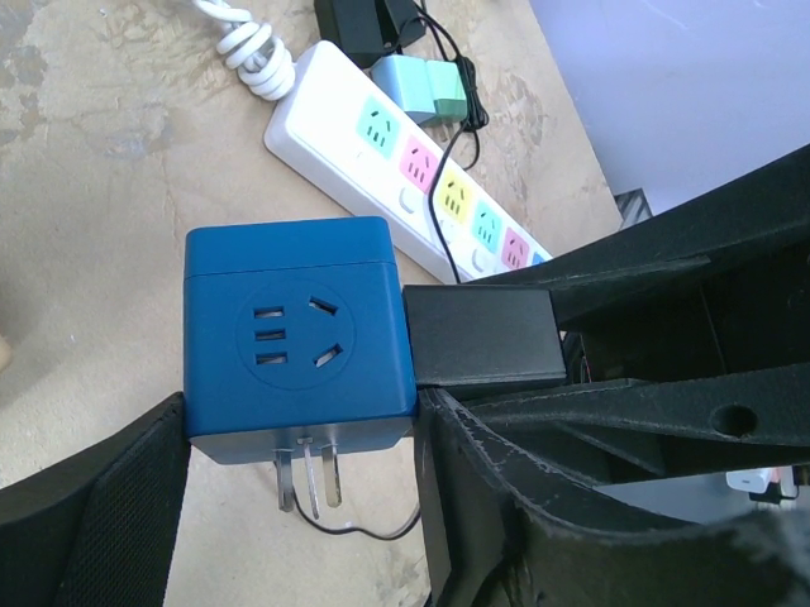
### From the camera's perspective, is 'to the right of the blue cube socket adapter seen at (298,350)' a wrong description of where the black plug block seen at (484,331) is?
no

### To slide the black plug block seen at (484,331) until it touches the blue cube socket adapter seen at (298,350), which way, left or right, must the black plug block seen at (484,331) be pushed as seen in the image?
left

